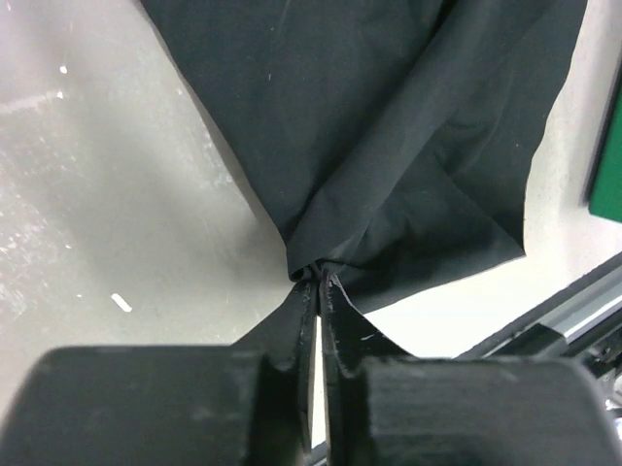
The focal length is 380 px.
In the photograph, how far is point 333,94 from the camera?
130 mm

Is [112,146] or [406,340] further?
[406,340]

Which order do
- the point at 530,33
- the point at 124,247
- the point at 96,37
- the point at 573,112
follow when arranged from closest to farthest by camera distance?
the point at 96,37, the point at 124,247, the point at 530,33, the point at 573,112

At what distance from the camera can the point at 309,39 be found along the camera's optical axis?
0.12 meters

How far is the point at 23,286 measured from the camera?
0.372 feet

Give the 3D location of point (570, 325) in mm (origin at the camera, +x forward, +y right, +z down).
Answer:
(249, 169, 61)

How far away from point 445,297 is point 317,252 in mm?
89

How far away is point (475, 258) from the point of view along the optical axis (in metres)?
0.17

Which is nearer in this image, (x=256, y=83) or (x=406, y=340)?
(x=256, y=83)

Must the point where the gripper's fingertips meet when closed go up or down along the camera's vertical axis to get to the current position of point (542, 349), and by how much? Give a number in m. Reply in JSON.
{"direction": "down", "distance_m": 0.055}

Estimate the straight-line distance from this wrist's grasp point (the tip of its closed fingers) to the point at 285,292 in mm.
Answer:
14

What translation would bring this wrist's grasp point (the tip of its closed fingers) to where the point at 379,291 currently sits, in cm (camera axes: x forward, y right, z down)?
(1.0, 2.6, 0.5)

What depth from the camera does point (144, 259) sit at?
125mm

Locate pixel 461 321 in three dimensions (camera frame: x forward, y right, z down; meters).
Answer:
(0.203, 0.078, 0.047)

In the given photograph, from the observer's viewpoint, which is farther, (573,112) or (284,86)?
(573,112)

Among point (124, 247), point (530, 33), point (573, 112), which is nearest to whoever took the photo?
point (124, 247)

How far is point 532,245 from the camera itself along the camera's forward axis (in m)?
0.21

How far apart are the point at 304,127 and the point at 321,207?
0.092 feet

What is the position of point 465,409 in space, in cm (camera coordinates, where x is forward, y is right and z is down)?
(3.1, 1.2, 1.4)

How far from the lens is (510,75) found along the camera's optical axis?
155mm

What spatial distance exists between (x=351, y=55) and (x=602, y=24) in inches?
5.15

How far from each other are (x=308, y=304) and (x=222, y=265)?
0.04 meters

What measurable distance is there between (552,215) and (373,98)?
0.13 m

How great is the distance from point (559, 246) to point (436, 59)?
0.480ft

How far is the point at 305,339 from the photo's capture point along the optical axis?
84mm

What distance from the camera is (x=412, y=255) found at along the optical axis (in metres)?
0.16

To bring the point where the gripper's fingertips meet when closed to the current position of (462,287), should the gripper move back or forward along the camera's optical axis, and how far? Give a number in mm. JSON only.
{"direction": "forward", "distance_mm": 45}
